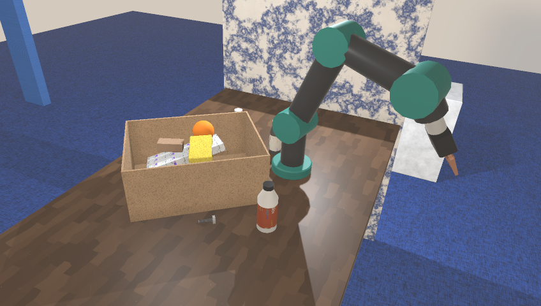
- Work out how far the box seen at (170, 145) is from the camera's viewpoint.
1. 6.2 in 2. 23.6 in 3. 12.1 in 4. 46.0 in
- 4
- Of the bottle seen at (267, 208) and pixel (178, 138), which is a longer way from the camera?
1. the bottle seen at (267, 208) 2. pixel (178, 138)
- 2
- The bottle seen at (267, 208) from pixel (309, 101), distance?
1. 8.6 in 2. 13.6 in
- 2
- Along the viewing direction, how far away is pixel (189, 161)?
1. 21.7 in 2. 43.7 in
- 2
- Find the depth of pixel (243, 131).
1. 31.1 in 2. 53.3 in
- 2
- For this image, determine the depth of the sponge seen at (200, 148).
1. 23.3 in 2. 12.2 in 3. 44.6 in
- 3
